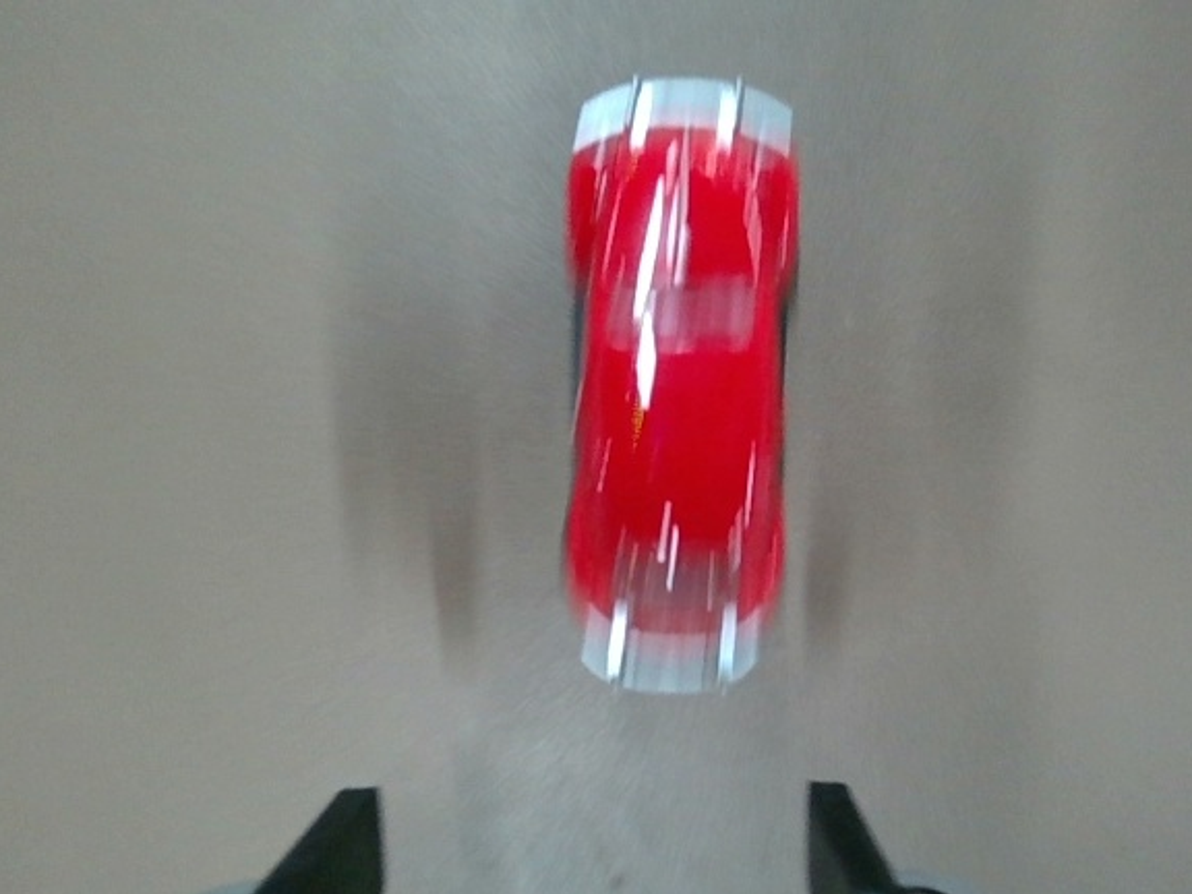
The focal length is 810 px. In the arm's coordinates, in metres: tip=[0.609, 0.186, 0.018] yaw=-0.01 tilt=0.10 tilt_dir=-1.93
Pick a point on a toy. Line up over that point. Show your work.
Toy: pixel (686, 174)
Spot straight below the gripper: (608, 744)
Gap right in the image ≈ 0.019 m
Gap up in the image ≈ 0.120 m
Image right, in the arm's axes = (cos(yaw), sin(yaw)) = (cos(-0.01), sin(-0.01)) = (1.000, -0.010)
Image up, in the arm's axes = (-sin(yaw), cos(yaw)) = (0.010, 1.000)
Move = gap right × image right + gap up × image up = 0.019 × (1.000, -0.010) + 0.120 × (0.010, 1.000) = (0.020, 0.120) m
Goal = tip + move = (0.609, 0.186) + (0.020, 0.120) = (0.629, 0.306) m
Distance to move = √(0.020² + 0.120²) = 0.122 m
Lined up to begin with (within 0.02 m)? 0.122 ≥ 0.02, so no
